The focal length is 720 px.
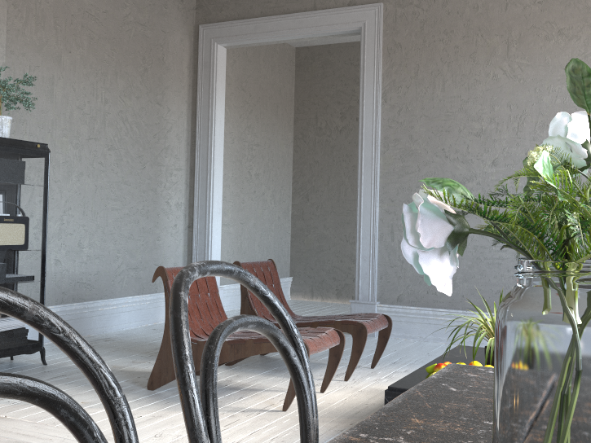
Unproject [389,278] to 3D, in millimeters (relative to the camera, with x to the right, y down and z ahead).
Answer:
(823, 505, 6384)

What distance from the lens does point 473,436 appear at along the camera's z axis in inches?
34.1

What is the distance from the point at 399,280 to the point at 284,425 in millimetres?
3032

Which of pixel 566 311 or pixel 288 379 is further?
pixel 288 379

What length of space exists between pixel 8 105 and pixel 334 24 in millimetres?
3137

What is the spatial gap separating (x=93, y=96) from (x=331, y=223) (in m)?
3.99

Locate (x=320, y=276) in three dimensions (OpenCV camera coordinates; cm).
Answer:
(32, 70, 923)

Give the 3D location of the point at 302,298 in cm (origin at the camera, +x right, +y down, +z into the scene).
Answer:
(9, 99, 934)

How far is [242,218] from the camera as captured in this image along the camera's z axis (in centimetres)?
830

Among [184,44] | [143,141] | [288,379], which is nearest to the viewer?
[288,379]

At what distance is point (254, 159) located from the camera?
852cm

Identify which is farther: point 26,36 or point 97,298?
point 97,298

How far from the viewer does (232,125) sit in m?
8.05

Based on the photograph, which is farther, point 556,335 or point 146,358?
point 146,358

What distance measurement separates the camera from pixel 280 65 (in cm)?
908

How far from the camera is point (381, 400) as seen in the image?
13.4 ft

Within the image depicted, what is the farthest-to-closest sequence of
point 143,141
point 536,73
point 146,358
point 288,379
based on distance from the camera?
point 143,141 → point 536,73 → point 146,358 → point 288,379

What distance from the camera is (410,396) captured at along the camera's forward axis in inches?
41.6

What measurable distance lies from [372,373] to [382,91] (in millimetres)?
2720

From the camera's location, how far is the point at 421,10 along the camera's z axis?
6292 millimetres

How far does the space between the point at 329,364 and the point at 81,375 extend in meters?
1.56

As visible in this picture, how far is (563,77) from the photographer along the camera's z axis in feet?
19.0

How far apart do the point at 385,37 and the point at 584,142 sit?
5982mm
